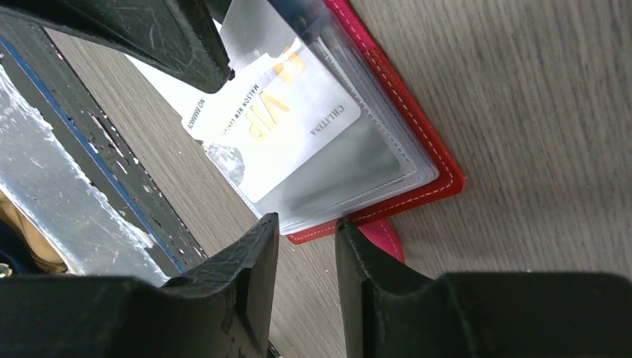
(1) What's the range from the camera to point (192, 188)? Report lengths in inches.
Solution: about 8.6 inches
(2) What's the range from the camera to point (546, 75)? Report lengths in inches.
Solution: about 3.3 inches
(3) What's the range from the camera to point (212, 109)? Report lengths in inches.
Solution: about 5.6 inches
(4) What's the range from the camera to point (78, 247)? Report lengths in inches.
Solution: about 19.8 inches
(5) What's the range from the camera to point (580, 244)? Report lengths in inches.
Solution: about 4.1 inches
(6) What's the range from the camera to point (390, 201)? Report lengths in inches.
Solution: about 4.9 inches
